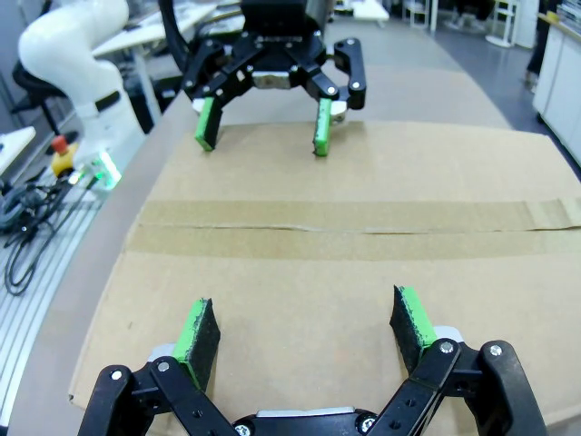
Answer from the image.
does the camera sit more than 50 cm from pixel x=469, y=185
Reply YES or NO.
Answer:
NO
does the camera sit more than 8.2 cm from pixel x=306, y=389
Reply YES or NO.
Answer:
YES
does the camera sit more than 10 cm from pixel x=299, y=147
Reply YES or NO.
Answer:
YES
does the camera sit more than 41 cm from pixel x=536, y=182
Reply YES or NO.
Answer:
NO
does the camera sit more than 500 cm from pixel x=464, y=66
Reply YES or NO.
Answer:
NO
